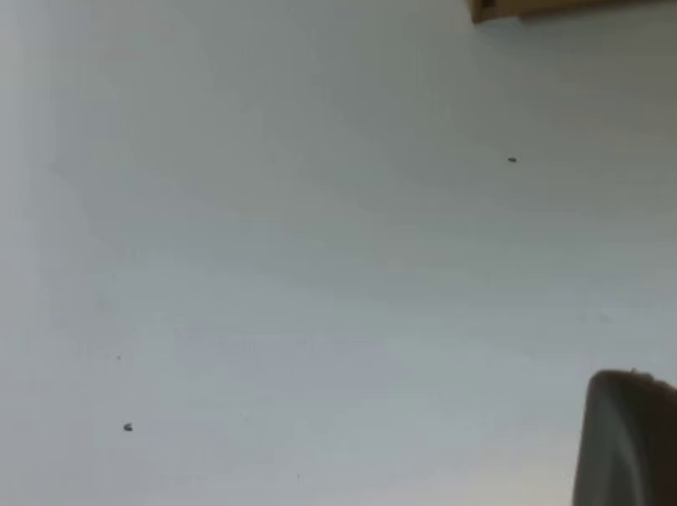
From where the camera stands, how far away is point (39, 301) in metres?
0.335

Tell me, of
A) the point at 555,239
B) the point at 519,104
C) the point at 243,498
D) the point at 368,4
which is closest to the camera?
the point at 243,498

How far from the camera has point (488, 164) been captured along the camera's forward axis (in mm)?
367

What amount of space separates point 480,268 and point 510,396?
0.053m

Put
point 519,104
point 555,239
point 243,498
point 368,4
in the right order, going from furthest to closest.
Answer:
point 368,4, point 519,104, point 555,239, point 243,498

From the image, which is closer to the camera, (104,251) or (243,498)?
(243,498)

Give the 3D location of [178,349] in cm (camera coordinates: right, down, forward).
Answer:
(-5.0, 3.0, 31.3)

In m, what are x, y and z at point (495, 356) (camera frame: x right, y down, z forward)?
(0.045, 0.030, 0.300)

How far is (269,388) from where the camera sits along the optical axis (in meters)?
0.299

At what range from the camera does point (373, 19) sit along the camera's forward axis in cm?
45.2

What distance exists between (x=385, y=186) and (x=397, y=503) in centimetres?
13.2

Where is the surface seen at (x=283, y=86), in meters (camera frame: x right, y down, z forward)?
(-0.023, -0.069, 0.419)

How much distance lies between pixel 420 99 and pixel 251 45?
0.290ft

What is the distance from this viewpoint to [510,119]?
0.386 m

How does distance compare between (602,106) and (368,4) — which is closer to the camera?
(602,106)

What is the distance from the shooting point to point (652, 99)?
0.387 metres

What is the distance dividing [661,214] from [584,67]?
9.1 centimetres

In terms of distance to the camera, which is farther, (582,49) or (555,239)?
(582,49)

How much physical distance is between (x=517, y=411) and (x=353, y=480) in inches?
1.95

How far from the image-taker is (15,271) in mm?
348

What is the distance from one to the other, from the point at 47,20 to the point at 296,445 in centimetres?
28.9

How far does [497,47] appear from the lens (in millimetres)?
424

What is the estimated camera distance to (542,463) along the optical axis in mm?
272
